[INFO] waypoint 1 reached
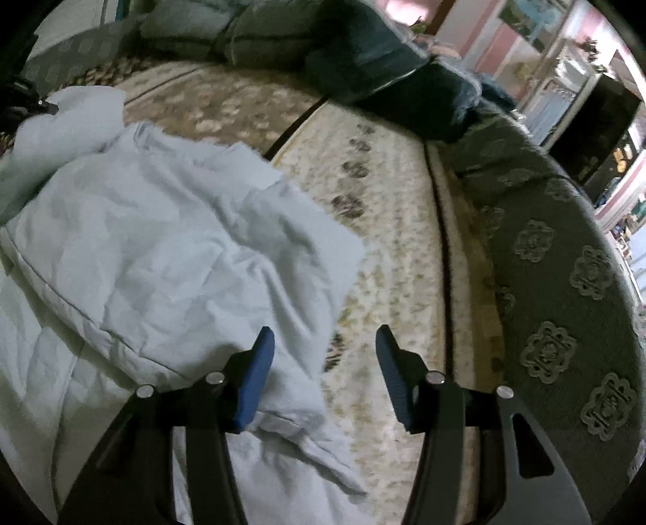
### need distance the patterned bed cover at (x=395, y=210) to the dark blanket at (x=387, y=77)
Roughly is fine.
43 centimetres

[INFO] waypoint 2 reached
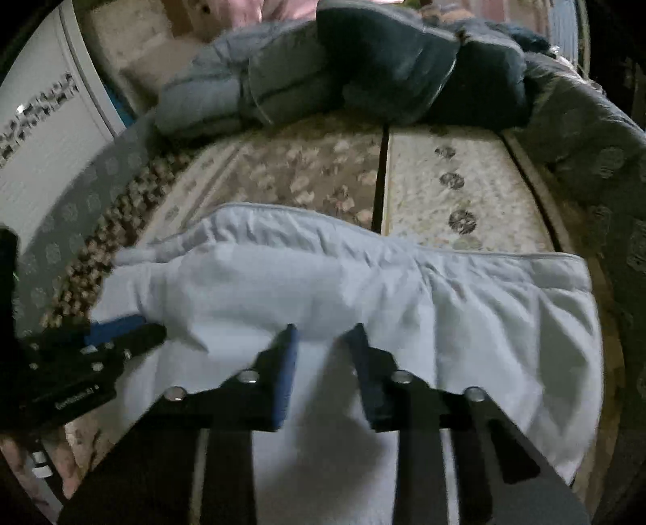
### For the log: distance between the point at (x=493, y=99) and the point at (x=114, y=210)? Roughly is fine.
126 centimetres

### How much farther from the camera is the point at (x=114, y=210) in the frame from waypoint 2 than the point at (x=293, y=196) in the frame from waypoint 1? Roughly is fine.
42 centimetres

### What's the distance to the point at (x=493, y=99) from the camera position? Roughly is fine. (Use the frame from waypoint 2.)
39 centimetres

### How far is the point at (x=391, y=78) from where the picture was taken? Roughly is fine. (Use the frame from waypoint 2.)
43 centimetres

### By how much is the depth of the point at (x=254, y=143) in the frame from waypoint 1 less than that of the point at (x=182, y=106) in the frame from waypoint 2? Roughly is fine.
33 centimetres

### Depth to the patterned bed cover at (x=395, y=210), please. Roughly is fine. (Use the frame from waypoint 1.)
36 centimetres

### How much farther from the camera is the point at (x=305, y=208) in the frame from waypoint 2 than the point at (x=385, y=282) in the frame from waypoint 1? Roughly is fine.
12 centimetres

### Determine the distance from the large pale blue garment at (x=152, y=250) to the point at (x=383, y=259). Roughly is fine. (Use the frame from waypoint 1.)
25 centimetres

